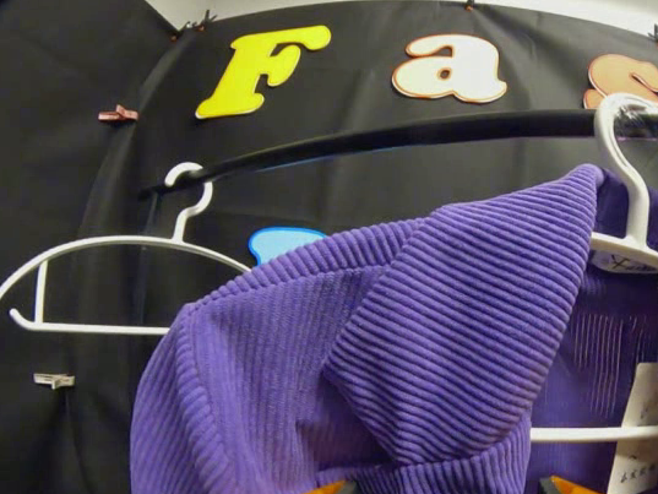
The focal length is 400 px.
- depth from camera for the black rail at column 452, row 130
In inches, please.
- ~7.8 in
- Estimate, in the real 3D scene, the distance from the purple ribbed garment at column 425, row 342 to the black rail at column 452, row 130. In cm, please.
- ~14.3 cm
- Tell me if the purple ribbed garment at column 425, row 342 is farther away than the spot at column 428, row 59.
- no
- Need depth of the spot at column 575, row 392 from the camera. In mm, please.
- ~138 mm
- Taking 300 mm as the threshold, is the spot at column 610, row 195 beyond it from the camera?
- no
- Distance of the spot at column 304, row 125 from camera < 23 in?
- no
